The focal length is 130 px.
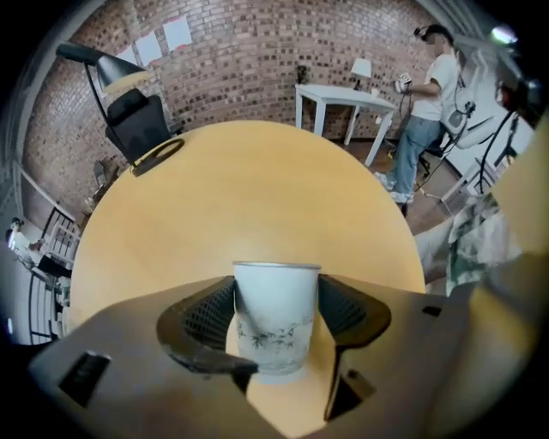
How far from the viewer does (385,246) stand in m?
0.137

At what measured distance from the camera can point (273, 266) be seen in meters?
0.074

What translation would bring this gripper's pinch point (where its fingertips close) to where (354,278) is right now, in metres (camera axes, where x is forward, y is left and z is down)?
(0.014, -0.081, 0.016)

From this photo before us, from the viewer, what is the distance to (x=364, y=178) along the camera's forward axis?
202 millimetres

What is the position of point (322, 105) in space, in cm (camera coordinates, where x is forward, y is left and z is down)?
(71.8, -33.0, -78.5)

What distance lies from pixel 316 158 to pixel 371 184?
4.55 inches

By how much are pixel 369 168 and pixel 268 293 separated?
175.8 cm

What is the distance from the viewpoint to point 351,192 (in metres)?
0.187

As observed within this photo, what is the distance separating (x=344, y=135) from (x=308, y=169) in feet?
6.154

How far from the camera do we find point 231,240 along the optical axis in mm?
161

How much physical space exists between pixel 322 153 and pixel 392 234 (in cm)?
19.9

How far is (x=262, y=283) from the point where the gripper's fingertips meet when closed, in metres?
0.044

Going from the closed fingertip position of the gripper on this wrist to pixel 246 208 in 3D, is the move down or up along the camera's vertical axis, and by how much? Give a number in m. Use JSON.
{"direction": "up", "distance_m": 0.065}

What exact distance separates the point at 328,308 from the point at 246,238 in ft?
0.391

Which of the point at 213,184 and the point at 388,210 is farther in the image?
the point at 213,184

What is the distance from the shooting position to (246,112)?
109.4cm

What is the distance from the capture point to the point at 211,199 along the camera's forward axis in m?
0.202

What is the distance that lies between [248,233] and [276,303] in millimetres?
107

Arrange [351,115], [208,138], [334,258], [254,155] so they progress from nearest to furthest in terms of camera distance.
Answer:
[334,258] → [254,155] → [208,138] → [351,115]

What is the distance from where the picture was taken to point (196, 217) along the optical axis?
0.185 m

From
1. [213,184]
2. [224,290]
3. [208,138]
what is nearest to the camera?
[224,290]

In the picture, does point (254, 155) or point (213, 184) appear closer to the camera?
point (213, 184)

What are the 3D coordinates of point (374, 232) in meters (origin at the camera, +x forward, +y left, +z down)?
(0.149, -0.133, 0.022)

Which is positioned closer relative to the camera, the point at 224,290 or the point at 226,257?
the point at 224,290

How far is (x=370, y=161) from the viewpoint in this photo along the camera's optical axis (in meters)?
1.238

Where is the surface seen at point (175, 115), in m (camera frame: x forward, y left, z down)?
(0.891, 0.993, -1.011)

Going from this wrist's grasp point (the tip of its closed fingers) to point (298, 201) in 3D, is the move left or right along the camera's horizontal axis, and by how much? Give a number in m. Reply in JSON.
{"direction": "right", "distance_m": 0.026}
